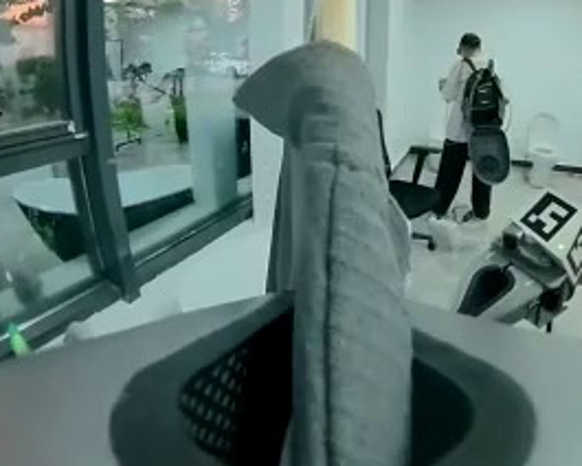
Operator: Could you estimate how far the spot at pixel (148, 260) is from the camera, in feet? Just the number.
Robot: 4.7
Operator: Tell me if the spot at pixel (207, 64) is farther away than the spot at pixel (385, 100). Answer yes or no.
Robot: No.
Operator: How far into the scene is the spot at pixel (49, 205), counting from the camera, in feet? Just the number.
Robot: 4.0
Operator: What's the length of the vector from the spot at pixel (403, 56) to the spot at pixel (207, 64), in feet? Just the number.
Robot: 8.6
